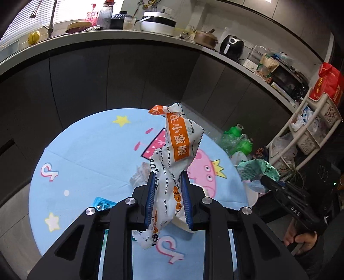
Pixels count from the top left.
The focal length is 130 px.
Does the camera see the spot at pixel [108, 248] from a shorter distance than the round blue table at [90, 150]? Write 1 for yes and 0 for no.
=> 1
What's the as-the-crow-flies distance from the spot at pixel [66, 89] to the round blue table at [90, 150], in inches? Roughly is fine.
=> 19 inches.
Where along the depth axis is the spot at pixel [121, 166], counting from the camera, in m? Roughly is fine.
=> 0.28 metres.
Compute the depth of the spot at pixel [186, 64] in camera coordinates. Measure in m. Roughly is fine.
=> 1.15 metres.
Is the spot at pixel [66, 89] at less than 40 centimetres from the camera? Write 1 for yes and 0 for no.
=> 0
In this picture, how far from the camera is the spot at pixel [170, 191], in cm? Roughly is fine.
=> 11 centimetres.
